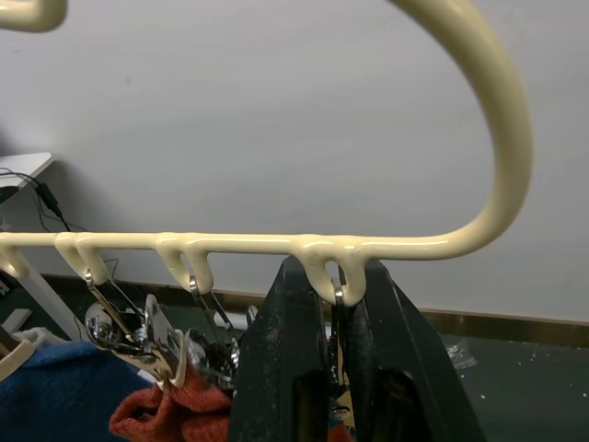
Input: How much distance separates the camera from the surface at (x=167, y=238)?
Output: 8.4 centimetres
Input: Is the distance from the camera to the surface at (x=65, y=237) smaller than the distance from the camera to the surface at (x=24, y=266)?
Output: yes
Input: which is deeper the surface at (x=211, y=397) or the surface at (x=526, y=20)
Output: the surface at (x=526, y=20)
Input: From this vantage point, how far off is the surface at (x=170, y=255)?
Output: 8.6 centimetres
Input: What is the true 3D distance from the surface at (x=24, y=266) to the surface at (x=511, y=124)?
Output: 14.6 centimetres
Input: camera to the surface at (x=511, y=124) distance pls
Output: 6.0 centimetres
